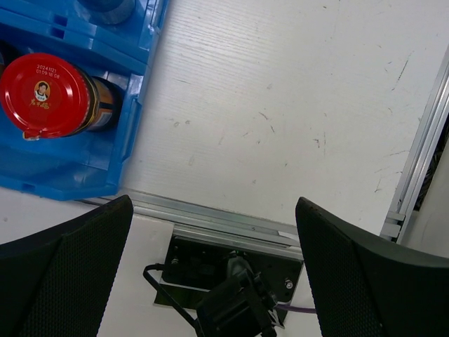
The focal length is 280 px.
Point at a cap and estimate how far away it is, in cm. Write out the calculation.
Position in the image: (44, 94)
Edges: (45, 53), (45, 137)
Size in the image = 137 - 53 = 84 px
Real size ≈ 6.4 cm
Depth = focal length × real size / size in the image = 280 × 6.4 / 84 = 21.3 cm
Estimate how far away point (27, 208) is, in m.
0.357
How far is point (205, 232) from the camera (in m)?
0.395
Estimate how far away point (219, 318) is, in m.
0.270
